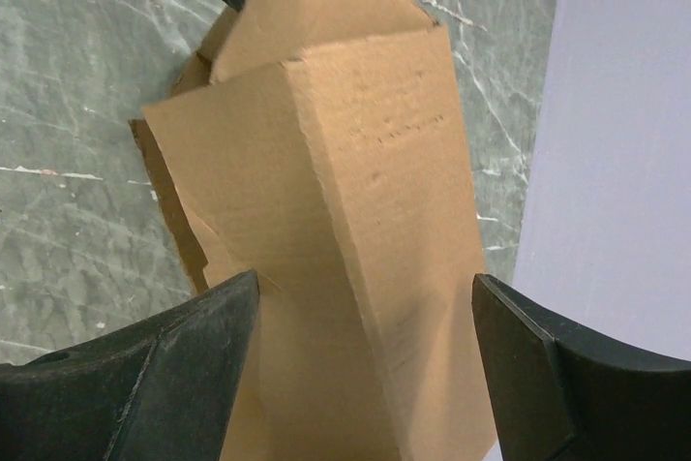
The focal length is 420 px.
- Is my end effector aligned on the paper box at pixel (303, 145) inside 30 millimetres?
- nope
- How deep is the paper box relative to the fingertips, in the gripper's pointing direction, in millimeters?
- Something like 13 millimetres.
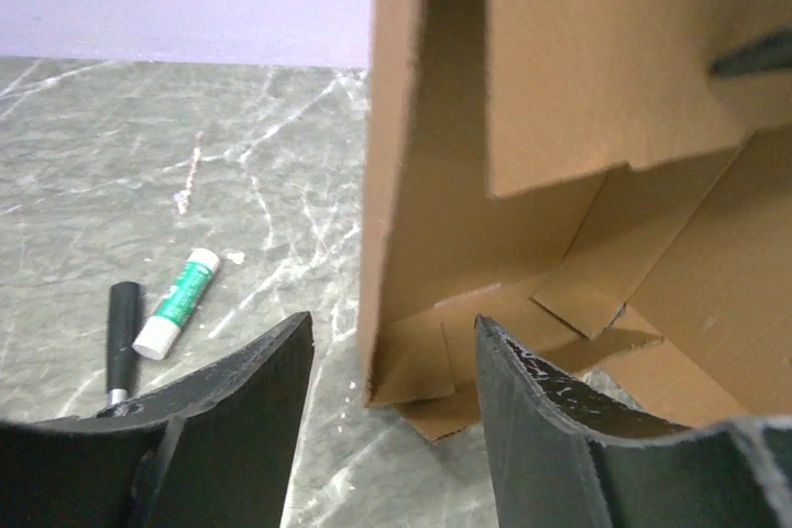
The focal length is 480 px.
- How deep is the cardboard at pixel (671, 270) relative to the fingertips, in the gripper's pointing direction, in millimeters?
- Something like 125 millimetres.
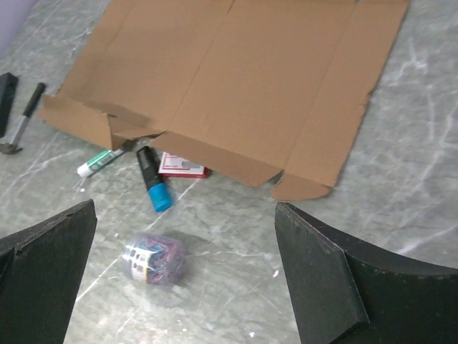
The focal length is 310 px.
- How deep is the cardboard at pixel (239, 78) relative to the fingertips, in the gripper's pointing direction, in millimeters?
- Something like 311 millimetres.
